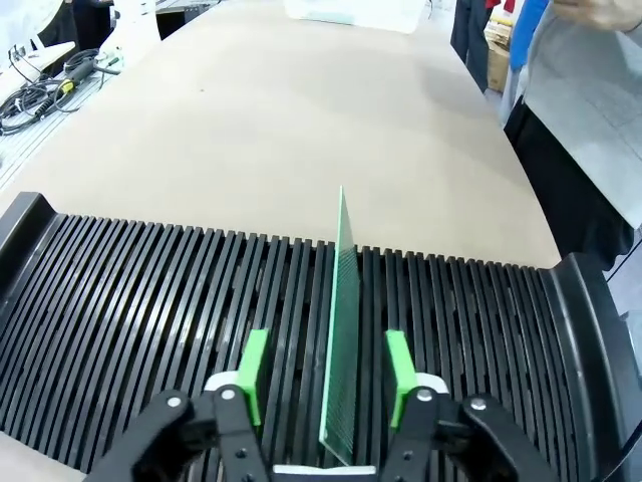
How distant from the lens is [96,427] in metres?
0.153

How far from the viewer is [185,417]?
0.273 feet

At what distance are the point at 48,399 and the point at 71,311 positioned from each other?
6.2cm

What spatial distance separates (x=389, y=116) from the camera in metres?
0.412

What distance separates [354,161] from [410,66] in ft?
1.037

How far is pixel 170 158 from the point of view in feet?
1.099

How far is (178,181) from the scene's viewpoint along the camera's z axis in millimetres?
313

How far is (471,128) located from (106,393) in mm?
468

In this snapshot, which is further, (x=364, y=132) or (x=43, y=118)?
(x=43, y=118)

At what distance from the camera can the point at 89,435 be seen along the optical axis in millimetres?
149

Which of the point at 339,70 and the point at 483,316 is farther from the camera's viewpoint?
the point at 339,70

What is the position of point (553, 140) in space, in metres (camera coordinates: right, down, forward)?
(0.313, -0.148, 0.398)

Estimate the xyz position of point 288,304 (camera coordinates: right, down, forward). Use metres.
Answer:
(-0.020, 0.033, 0.217)

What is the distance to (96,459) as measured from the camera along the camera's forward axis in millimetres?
141

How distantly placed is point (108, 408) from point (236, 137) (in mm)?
289

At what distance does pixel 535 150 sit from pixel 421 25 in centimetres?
53.0

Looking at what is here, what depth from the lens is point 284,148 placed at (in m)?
0.352

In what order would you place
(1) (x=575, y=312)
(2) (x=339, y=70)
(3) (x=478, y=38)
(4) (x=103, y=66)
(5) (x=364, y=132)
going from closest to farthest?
(1) (x=575, y=312) < (5) (x=364, y=132) < (2) (x=339, y=70) < (4) (x=103, y=66) < (3) (x=478, y=38)

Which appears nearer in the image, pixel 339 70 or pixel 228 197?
pixel 228 197

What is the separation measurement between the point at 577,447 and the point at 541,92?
16.94 inches

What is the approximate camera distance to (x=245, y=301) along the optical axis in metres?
0.215

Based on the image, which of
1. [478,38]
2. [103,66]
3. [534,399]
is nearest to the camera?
[534,399]

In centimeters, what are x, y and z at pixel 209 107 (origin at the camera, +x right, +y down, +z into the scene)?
(-13.6, -17.4, 40.3)
